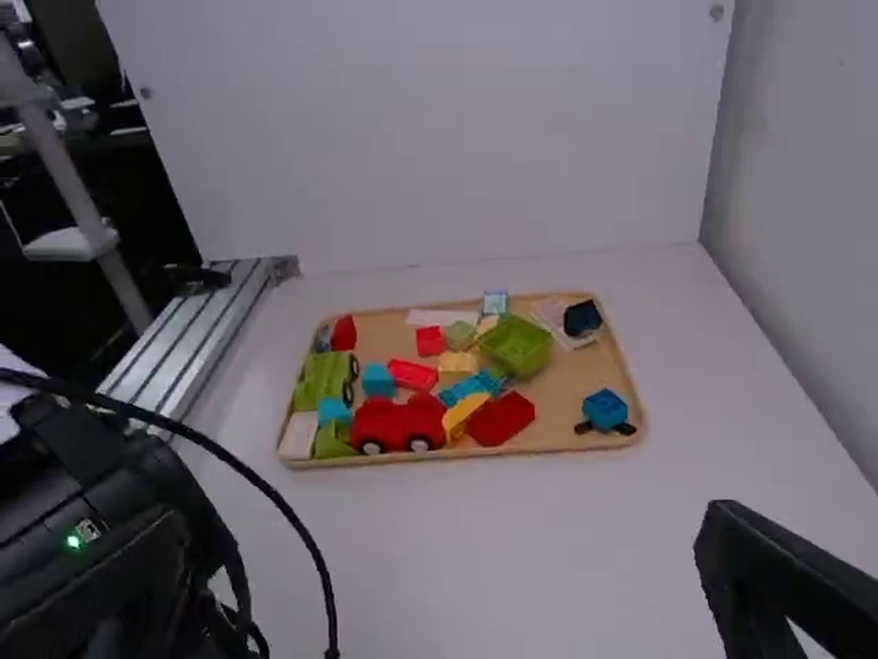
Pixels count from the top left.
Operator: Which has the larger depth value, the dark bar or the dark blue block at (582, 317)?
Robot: dark blue block
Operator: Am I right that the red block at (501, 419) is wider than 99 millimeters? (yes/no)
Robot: no
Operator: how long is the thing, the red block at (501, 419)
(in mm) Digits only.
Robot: 67
